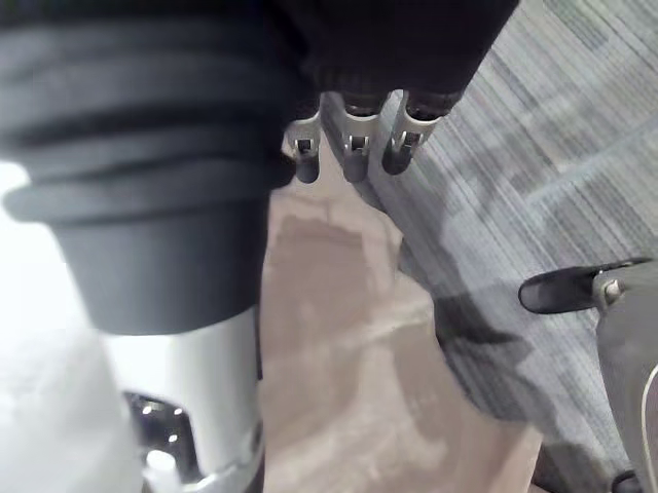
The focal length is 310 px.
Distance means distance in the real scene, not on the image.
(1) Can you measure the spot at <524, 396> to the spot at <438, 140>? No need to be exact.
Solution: Approximately 19 in
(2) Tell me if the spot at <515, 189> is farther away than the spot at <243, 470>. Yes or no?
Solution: Yes
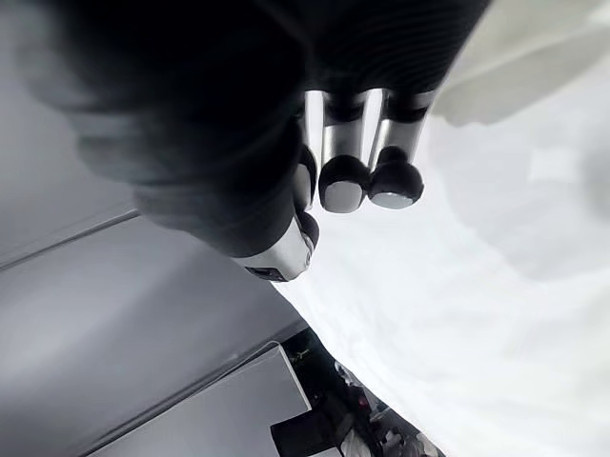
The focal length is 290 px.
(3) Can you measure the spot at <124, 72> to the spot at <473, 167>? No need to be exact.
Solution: Approximately 7 in
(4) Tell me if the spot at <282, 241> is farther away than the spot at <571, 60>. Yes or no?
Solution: No
